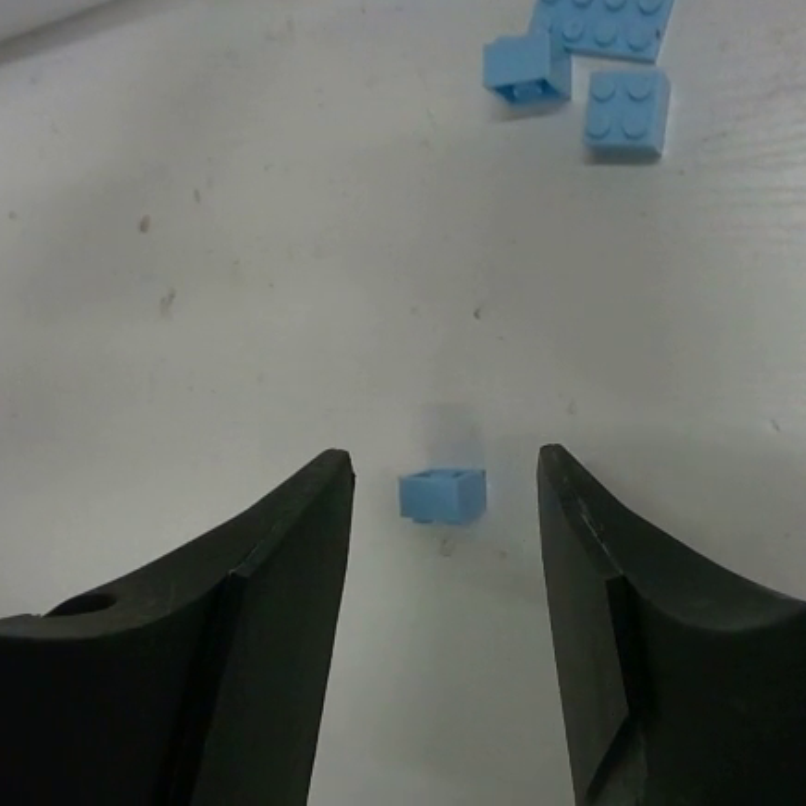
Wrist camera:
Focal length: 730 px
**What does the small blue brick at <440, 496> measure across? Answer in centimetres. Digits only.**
1.3

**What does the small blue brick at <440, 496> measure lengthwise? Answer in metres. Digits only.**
0.021

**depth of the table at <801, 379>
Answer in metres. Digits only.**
0.151

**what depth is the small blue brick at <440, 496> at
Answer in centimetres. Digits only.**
17.2

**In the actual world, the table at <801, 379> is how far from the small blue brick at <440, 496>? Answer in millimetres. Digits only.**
83

